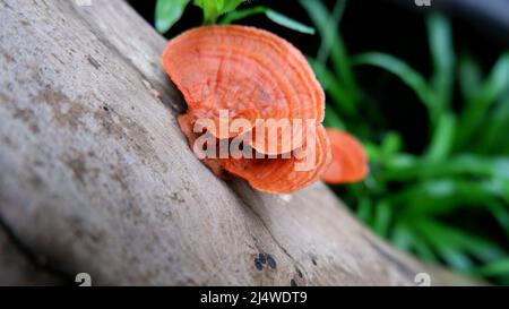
Input: Check which of the green leaf @ (x=269, y=16) and the orange mushroom @ (x=251, y=100) is farther from the camera.
[a] the green leaf
[b] the orange mushroom
Output: [a] the green leaf
Input: How far off is the orange mushroom @ (x=251, y=100) from the green leaf @ (x=269, y=16)?
[a] 26 millimetres
[b] 44 millimetres
Output: [b] 44 millimetres
Input: Find the real distance, not the image one, between the surface at (x=37, y=25) and the surface at (x=63, y=195).
[a] 19 millimetres
[b] 32 millimetres
[c] 54 millimetres
Output: [c] 54 millimetres
Input: What distance is the surface at (x=37, y=25) from the camera at?
[a] 189 millimetres
[b] 268 millimetres
[c] 379 millimetres
[d] 536 millimetres
Output: [a] 189 millimetres
Input: From the viewpoint of this shot, is the surface at (x=63, y=195) under 300 millimetres away?
[a] No
[b] Yes
Output: [b] Yes
Input: depth of the surface at (x=226, y=240)
[a] 96 millimetres
[b] 192 millimetres
[c] 760 millimetres
[d] 381 millimetres
Output: [b] 192 millimetres
Input: Report the depth value at the surface at (x=115, y=132).
[a] 62 millimetres
[b] 107 millimetres
[c] 36 millimetres
[d] 184 millimetres
Output: [d] 184 millimetres
